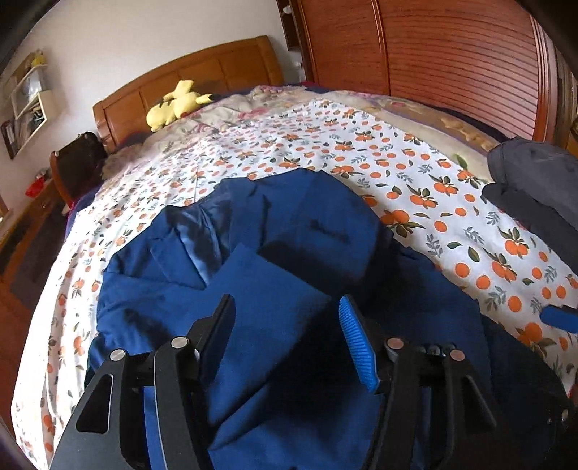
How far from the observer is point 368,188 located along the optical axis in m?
0.34

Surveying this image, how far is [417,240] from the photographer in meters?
0.25

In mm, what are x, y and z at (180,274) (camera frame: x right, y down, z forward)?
(-152, 45, 289)

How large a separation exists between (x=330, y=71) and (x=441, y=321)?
142.1cm

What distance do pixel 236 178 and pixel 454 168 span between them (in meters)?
0.43

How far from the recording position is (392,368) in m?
0.06

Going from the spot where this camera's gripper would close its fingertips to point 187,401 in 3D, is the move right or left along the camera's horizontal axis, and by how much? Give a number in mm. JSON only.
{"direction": "left", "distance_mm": 29}

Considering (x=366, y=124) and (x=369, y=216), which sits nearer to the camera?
(x=369, y=216)

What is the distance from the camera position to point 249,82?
134.0 centimetres

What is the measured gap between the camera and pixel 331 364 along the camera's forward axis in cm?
15.5

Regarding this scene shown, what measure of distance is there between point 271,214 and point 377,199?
0.544ft

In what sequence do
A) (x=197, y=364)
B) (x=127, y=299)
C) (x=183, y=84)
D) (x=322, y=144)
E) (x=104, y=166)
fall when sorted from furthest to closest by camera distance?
(x=183, y=84), (x=104, y=166), (x=322, y=144), (x=127, y=299), (x=197, y=364)

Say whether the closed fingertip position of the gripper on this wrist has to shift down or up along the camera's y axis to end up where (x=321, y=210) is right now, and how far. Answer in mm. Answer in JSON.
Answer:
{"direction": "up", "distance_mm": 79}

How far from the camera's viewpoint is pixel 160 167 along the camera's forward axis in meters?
0.69

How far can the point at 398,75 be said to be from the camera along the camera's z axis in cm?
64.2

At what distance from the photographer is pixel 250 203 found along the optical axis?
1.184 feet

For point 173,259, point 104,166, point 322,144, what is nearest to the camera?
point 173,259

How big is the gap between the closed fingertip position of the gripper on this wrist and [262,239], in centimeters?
18.6

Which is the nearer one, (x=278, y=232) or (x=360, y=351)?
(x=360, y=351)

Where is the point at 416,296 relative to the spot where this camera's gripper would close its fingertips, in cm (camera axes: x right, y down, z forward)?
(12.7, 1.8, 5.9)

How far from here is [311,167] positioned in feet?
1.41

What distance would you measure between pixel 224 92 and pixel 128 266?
1.53m

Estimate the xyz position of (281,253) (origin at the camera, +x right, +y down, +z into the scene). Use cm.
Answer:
(-0.7, 1.1, 23.9)

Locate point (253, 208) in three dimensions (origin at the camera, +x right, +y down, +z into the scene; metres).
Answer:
(-0.055, -0.055, 0.352)

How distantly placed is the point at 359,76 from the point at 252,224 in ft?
3.50

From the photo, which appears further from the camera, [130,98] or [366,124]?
[130,98]

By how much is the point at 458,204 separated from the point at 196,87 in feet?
5.59
